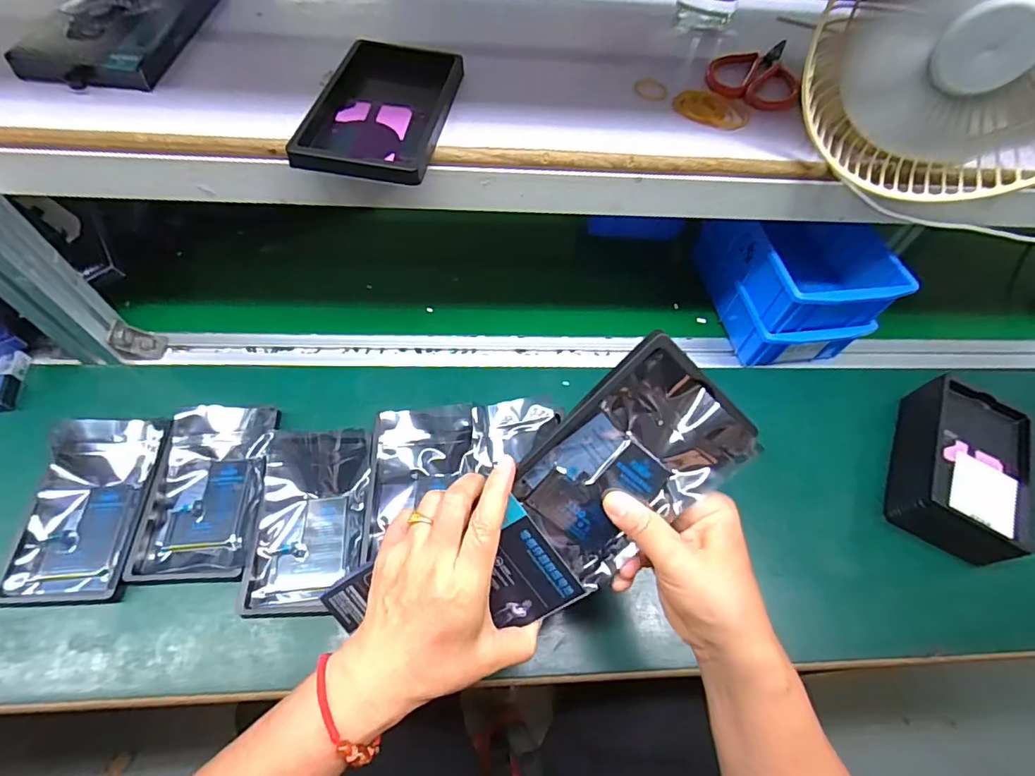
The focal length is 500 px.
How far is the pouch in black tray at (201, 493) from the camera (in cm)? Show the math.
Endpoints: (220, 405), (179, 580)
True span ≈ 16.1 cm
Apparent span = sqrt((220 - 179)^2 + (580 - 405)^2) = 180 px
Distance from the camera = focal length * true span / apparent span = 500 * 16.1 / 180 = 44.7 cm
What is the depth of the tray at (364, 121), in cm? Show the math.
Endpoints: (290, 165), (462, 57)
True span ≈ 15.6 cm
Apparent span = sqrt((462 - 290)^2 + (165 - 57)^2) = 203 px
Distance from the camera = focal length * true span / apparent span = 500 * 15.6 / 203 = 38.4 cm
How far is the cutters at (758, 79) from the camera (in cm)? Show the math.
Endpoints: (704, 82), (799, 82)
True span ≈ 8.8 cm
Apparent span = 799 - 704 = 95 px
Distance from the camera = focal length * true span / apparent span = 500 * 8.8 / 95 = 46.3 cm
